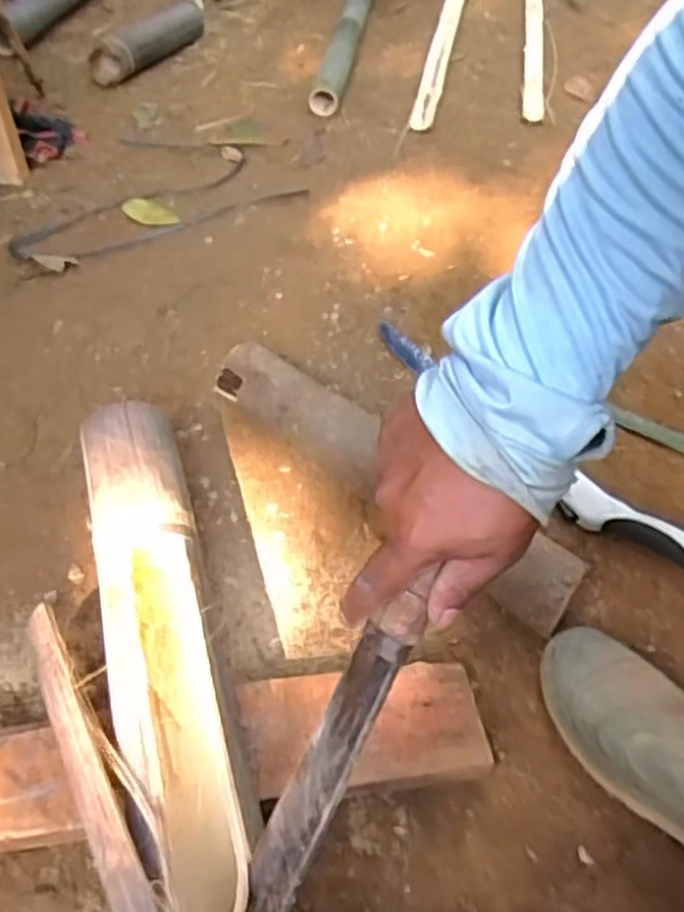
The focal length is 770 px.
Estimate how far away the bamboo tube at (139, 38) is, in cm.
165.9
